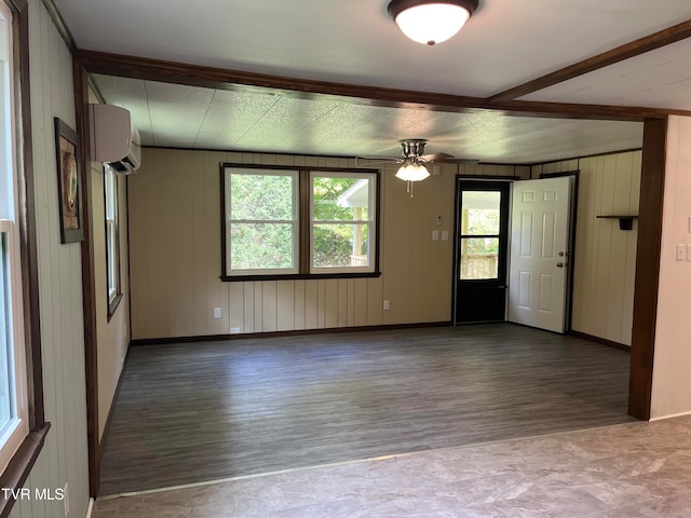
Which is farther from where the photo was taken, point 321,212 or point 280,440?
point 321,212

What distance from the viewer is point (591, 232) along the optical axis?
5.68 m

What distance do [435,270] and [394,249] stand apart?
674 millimetres

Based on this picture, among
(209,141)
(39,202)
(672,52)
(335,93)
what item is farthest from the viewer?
(209,141)

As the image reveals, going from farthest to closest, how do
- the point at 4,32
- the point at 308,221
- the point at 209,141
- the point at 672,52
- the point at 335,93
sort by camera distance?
the point at 308,221, the point at 209,141, the point at 335,93, the point at 672,52, the point at 4,32

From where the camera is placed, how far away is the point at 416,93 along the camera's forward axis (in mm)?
2764

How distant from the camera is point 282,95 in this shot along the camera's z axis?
264 centimetres

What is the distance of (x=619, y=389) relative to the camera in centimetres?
400

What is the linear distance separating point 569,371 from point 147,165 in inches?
190

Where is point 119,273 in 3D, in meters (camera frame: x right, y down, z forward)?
(-1.99, 0.13, 4.14)

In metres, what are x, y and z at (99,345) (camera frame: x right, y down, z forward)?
(-1.44, 0.51, 2.76)

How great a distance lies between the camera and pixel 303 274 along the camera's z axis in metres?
5.78

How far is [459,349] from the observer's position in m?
5.29

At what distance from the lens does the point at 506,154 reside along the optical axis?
5559mm

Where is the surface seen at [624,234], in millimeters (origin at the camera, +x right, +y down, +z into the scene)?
(3118, -271, 5250)

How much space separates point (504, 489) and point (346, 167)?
421 centimetres

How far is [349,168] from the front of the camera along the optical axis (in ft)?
19.3

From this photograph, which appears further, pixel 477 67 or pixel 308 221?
pixel 308 221

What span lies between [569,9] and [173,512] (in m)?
2.70

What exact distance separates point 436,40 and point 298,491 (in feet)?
7.19

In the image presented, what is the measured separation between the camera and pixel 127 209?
201 inches

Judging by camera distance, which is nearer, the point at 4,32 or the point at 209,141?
the point at 4,32

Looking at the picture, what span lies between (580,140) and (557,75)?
2.54 m
